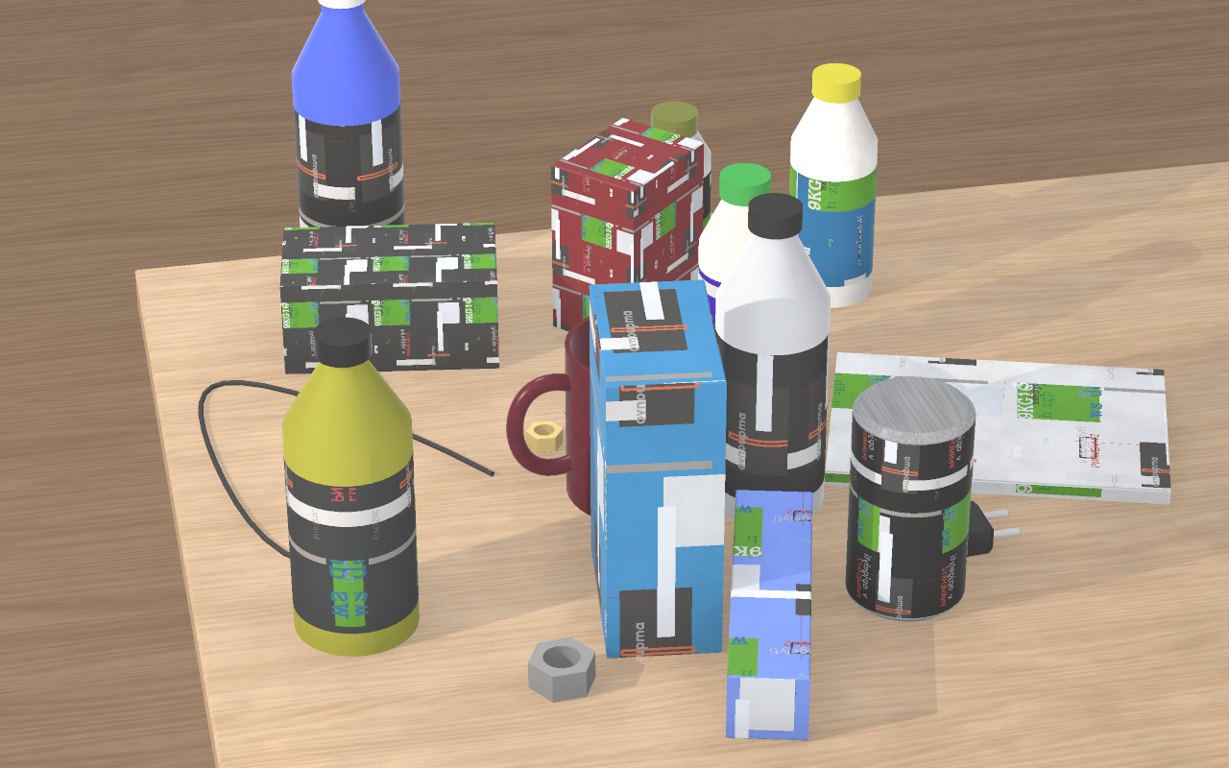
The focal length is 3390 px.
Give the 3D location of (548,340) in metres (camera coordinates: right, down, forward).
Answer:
(-0.041, -0.027, 2.116)

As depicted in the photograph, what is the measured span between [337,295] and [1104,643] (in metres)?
0.522

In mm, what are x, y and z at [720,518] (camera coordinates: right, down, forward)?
(56, 71, 1786)

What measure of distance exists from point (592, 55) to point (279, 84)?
0.411 m

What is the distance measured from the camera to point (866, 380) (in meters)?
2.056

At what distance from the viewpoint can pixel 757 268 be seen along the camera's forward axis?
1.868 metres

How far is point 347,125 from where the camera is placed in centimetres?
209.5

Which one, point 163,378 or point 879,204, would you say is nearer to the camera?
point 163,378

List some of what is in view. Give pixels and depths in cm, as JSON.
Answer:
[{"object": "bottle", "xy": [774, 357], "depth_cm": 187.8}, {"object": "box", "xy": [624, 214], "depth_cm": 205.4}]

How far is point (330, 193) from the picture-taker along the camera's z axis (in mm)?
2122

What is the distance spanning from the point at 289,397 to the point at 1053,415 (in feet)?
1.513

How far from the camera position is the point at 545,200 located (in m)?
4.082

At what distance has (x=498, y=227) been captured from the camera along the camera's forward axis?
4.025 metres

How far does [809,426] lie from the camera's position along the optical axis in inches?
75.25

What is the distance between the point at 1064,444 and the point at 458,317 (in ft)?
1.230

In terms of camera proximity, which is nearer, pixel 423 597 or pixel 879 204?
pixel 423 597

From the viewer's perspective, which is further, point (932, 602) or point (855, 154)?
point (855, 154)

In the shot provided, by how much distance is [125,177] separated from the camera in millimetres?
4135
